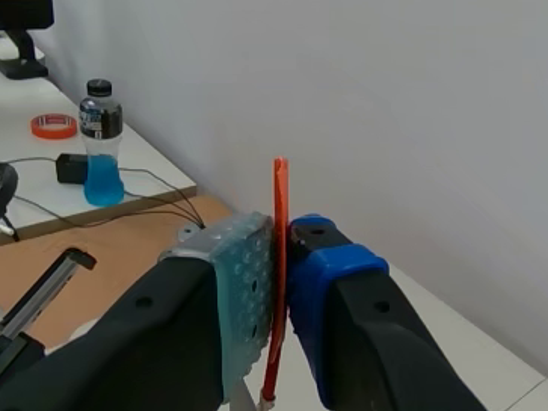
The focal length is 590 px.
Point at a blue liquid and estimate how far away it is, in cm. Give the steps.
Pixel: (103, 186)
Opposite edges: (104, 156), (104, 206)
Size in the image = 206 - 156 = 50 px
Physical size ≈ 9.0 cm
Depth = focal length * physical size / size in the image = 590 * 9.0 / 50 = 106.2 cm
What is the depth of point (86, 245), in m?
0.974
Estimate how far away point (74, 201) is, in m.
1.049
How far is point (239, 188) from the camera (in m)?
1.100
